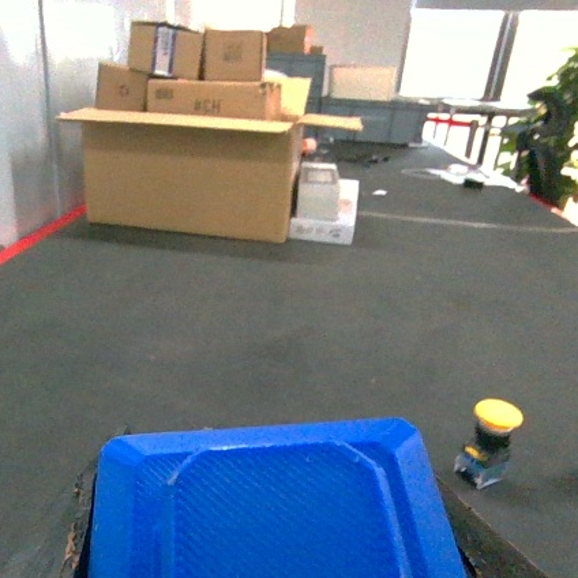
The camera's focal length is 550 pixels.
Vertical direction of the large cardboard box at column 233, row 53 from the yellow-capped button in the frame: up
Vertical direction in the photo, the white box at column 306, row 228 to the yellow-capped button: down.
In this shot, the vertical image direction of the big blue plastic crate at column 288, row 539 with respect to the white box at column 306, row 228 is down.
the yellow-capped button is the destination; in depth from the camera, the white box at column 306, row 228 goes closer
